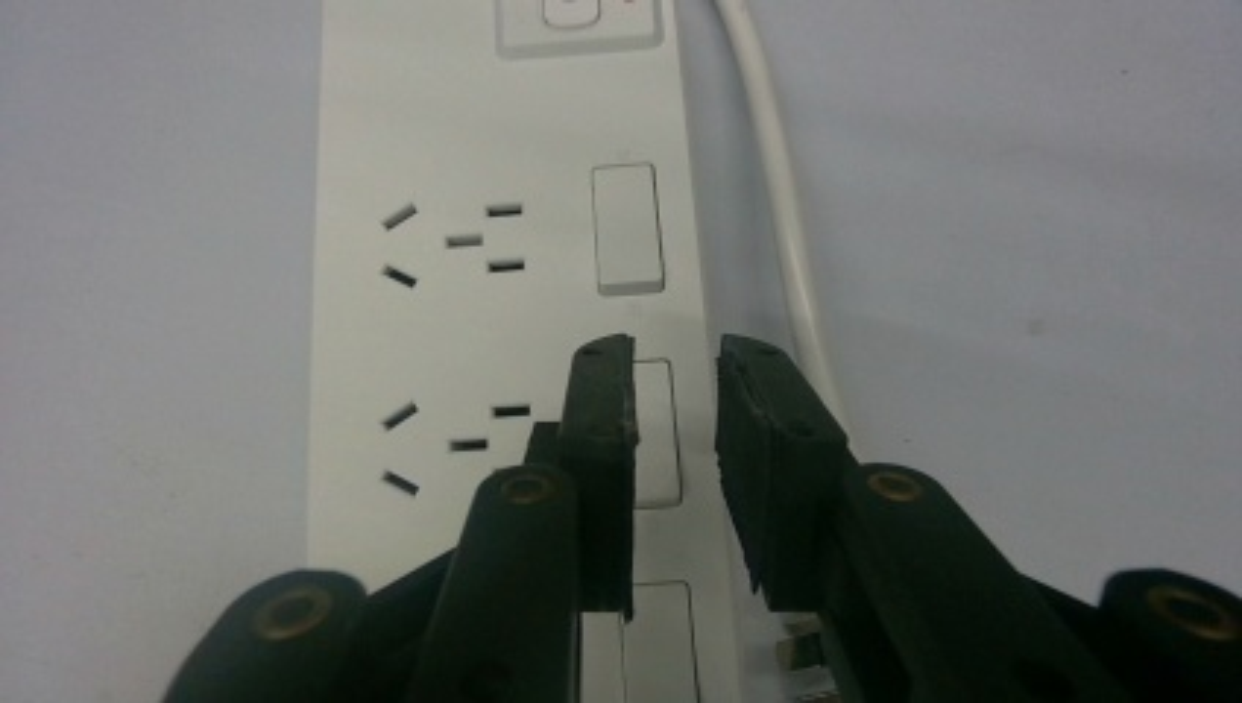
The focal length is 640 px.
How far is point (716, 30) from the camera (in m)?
0.172
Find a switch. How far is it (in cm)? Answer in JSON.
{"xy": [628, 253], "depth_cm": 13.5}
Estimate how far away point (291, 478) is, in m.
0.153
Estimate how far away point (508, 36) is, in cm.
14.6
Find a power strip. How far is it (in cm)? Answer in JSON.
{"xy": [505, 235], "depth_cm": 13.8}
